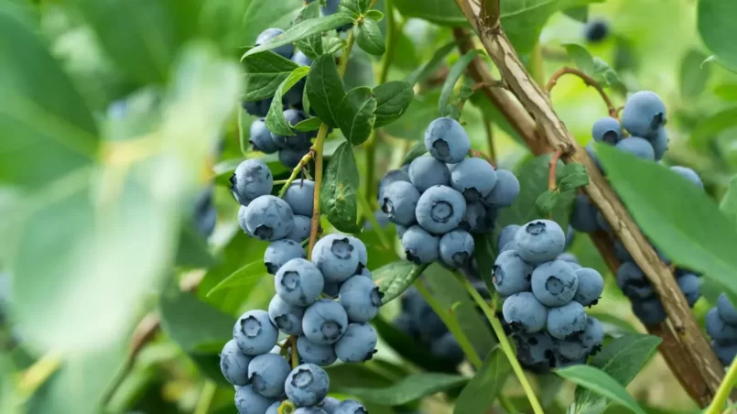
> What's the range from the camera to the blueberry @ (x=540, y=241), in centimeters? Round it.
About 35 cm from the camera.
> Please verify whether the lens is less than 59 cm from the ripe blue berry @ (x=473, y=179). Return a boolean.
True
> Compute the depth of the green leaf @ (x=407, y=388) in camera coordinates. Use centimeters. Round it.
Estimated at 42 cm.
